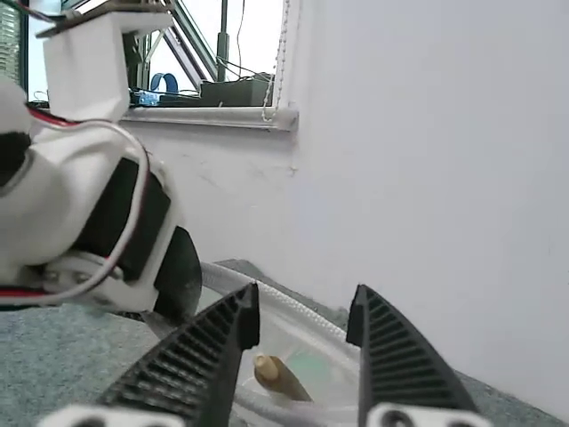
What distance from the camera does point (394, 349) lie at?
0.310 feet

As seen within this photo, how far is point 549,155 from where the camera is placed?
35.1 cm

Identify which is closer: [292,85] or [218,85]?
[292,85]

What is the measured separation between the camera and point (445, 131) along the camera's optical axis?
1.376 feet

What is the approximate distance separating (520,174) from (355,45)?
0.834ft

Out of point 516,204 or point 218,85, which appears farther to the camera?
point 218,85

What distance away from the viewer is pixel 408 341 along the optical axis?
9.7 centimetres

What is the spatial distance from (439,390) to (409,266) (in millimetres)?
386

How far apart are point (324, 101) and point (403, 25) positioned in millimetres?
133

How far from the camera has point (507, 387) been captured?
0.38 meters

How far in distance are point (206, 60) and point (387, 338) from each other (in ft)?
3.08

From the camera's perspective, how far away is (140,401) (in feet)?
0.26

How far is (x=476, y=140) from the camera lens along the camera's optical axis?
39.7 centimetres

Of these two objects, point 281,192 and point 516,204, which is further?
point 281,192

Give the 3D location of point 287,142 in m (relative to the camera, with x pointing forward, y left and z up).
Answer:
(0.593, 0.008, 0.105)

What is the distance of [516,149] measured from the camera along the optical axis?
0.37 m

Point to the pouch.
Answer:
(222, 277)

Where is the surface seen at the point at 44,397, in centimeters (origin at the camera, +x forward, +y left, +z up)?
(30.9, 19.1, -14.1)
